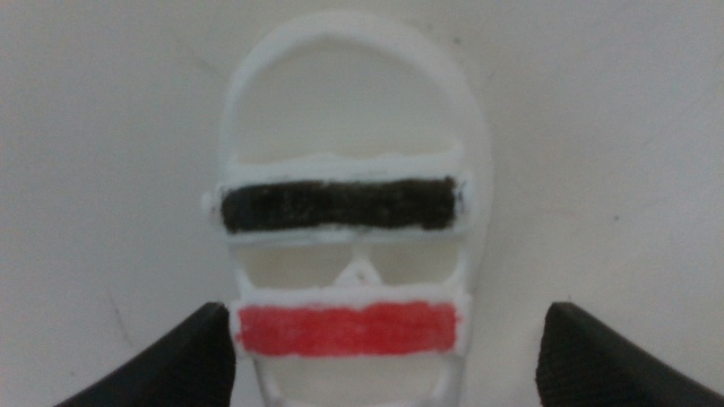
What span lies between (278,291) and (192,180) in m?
0.043

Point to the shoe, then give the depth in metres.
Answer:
(345, 227), 0.083 metres

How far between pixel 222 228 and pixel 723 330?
0.120 meters

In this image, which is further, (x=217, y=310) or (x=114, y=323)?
(x=114, y=323)

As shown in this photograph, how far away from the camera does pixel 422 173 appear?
0.271 feet

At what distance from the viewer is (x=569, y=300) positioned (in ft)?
0.406

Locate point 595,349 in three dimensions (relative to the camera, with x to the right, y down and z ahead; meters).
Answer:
(0.043, 0.027, 0.094)

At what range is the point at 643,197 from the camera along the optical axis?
0.359ft

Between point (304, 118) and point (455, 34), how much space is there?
0.108 feet

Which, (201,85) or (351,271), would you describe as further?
(201,85)

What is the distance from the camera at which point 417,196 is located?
0.082 meters

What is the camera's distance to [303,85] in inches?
3.89

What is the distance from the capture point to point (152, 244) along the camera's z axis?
0.127 meters

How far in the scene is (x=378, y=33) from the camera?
9.7cm

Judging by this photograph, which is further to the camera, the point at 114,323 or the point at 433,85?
the point at 114,323

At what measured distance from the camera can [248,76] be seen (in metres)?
0.101

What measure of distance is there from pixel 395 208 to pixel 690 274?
8.0 cm

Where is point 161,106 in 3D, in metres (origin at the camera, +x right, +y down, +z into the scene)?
(-0.043, -0.020, 0.109)
